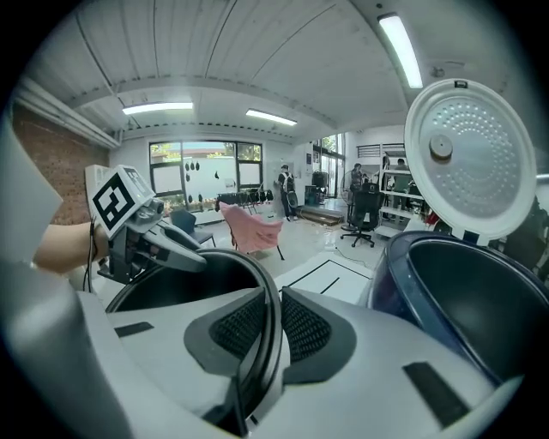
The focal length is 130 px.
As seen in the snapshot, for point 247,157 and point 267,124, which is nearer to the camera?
point 267,124

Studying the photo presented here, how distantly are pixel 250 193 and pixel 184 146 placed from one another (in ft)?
8.07

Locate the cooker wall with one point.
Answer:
(463, 300)

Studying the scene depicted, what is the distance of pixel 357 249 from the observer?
2.08m

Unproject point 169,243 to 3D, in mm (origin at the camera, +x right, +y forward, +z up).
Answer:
(-142, 143, -27)

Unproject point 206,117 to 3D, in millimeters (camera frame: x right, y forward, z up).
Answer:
(-1716, 2411, 2609)

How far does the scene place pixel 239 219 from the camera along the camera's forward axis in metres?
1.42

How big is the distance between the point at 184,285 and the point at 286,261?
1.85m

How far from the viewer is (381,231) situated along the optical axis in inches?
91.69

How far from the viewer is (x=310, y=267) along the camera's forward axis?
41.3cm

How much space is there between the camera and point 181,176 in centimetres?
312.7

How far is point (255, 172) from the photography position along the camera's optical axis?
14.413ft

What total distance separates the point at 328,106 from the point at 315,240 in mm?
2986

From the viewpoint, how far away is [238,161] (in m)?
3.93

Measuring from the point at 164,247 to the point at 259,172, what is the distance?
473.7 centimetres

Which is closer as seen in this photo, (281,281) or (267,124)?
(281,281)

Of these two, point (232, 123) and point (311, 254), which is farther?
point (232, 123)

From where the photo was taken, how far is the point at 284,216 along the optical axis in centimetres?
415.4
